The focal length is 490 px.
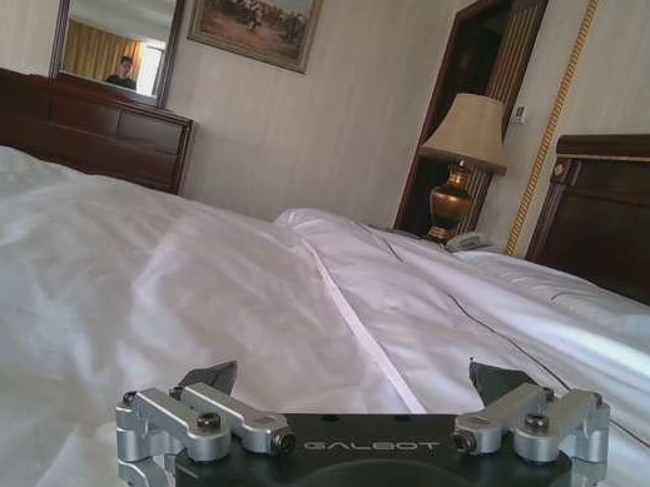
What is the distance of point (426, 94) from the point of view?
3628 mm

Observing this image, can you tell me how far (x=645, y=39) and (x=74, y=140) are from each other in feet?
9.189

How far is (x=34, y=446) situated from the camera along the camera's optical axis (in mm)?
319

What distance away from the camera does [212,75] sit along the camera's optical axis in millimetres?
3352

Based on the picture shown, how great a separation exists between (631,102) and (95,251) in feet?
6.022

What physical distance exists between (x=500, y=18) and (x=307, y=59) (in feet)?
4.240

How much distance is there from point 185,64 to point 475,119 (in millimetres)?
2018

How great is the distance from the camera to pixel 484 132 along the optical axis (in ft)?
7.471

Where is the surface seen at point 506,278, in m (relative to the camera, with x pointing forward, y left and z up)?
(1.514, -0.566, -0.110)

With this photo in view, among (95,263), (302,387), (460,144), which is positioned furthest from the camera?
(460,144)

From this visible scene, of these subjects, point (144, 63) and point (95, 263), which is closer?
point (95, 263)

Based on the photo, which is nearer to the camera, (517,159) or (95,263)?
(95,263)

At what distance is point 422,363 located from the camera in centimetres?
53.3

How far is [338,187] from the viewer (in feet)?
11.991

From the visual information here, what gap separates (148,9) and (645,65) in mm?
2809

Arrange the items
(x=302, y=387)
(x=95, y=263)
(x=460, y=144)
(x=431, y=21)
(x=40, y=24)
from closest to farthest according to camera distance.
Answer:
(x=302, y=387)
(x=95, y=263)
(x=460, y=144)
(x=40, y=24)
(x=431, y=21)

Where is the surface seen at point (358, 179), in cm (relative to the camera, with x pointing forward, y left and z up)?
(366.8, -25.3, 47.3)

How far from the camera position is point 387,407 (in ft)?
1.566

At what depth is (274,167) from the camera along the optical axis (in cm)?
354.7

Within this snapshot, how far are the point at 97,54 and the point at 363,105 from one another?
1.795 m

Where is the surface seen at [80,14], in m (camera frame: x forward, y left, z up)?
(3.096, 1.522, 1.430)

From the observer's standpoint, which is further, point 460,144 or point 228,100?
point 228,100

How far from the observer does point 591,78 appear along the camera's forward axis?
6.486 feet
